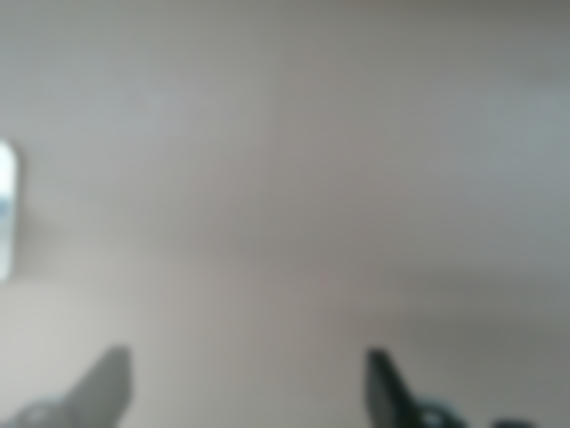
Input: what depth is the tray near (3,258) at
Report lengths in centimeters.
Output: 58.7 centimeters.
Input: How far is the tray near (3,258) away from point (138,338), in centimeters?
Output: 23.5 centimeters.
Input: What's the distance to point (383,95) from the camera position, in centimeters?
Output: 54.2 centimeters.
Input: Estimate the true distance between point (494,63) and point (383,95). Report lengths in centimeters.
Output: 15.1 centimeters.
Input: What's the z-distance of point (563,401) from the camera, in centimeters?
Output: 58.1 centimeters.
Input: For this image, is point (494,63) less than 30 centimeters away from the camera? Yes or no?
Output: No.
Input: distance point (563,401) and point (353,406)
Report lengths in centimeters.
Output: 30.5 centimeters.
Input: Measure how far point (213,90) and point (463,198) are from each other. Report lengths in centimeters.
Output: 37.6 centimeters.
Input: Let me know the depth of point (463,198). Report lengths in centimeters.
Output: 55.3 centimeters.
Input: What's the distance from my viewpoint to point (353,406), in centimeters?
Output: 59.9 centimeters.
